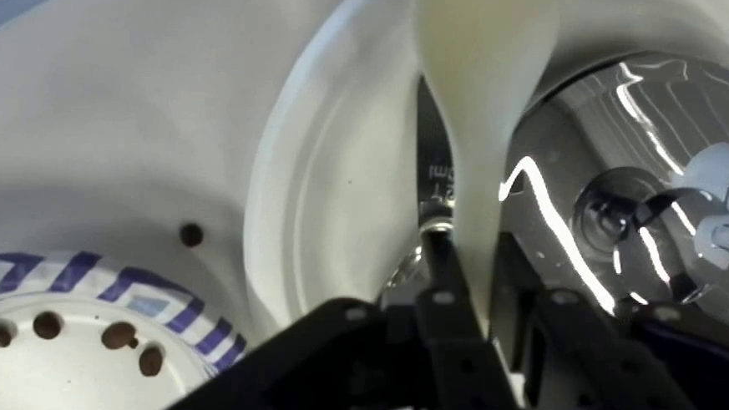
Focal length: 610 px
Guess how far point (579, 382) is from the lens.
Approximately 10.2 cm
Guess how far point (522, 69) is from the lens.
Approximately 16.2 cm
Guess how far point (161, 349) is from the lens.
Approximately 21.3 cm
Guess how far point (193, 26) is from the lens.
Approximately 19.1 cm
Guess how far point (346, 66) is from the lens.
Approximately 19.1 cm
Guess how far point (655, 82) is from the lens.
Approximately 21.2 cm
